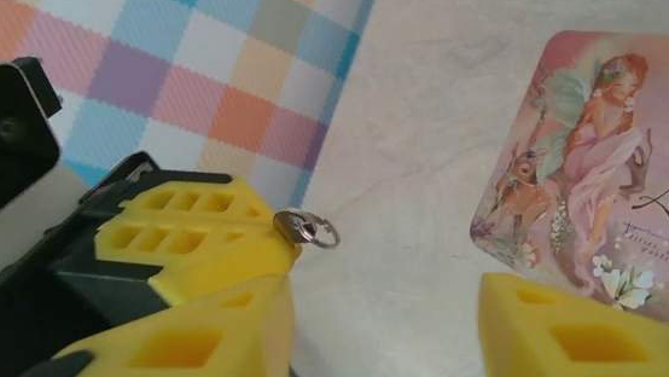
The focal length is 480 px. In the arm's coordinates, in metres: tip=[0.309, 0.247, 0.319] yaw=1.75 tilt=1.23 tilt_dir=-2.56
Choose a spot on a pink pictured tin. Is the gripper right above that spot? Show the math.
Pink pictured tin: at (646, 166)
Where the gripper would land: below the image
Offset right in the image ≈ -0.009 m
Offset up in the image ≈ 0.110 m
Image right, in the arm's axes = (cos(yaw), sin(yaw)) = (cos(1.75), sin(1.75)) = (-0.178, 0.984)
Image up, in the arm's axes = (-sin(yaw), cos(yaw)) = (-0.984, -0.178)
Move = offset right × image right + offset up × image up = -0.009 × (-0.178, 0.984) + 0.110 × (-0.984, -0.178) = (-0.107, -0.028) m
Goal = tip + move = (0.309, 0.247) + (-0.107, -0.028) = (0.202, 0.219) m
Length of the move = √((-0.107)² + (-0.028)²) = 0.111 m
Lined up (within 0.02 m)? 0.111 ≥ 0.02, so no
